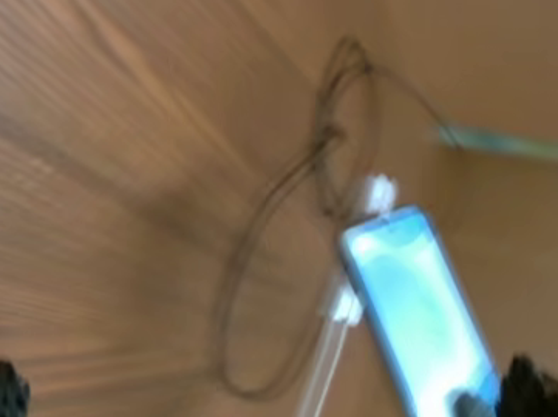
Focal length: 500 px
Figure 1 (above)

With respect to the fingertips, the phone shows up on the right side of the frame.
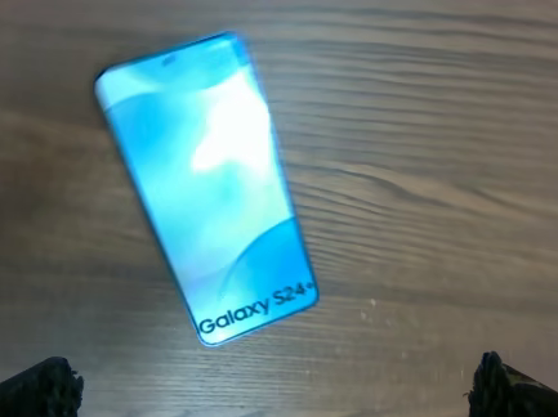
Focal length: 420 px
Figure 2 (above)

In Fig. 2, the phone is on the left.
